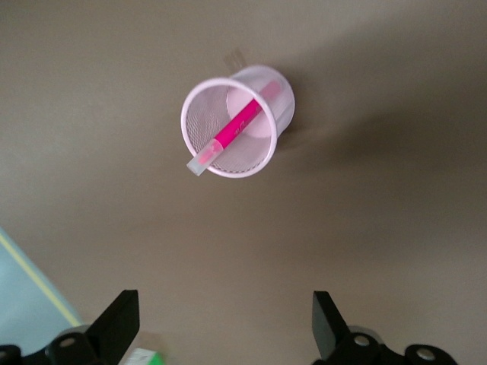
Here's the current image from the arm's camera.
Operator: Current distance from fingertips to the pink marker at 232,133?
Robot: It measures 16.0 cm.
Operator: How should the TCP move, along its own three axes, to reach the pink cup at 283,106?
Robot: Move the gripper 4.5 cm right, 12.6 cm up and 12.4 cm forward.
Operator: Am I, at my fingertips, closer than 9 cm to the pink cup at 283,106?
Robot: No
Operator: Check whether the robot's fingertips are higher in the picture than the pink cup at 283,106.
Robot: No.
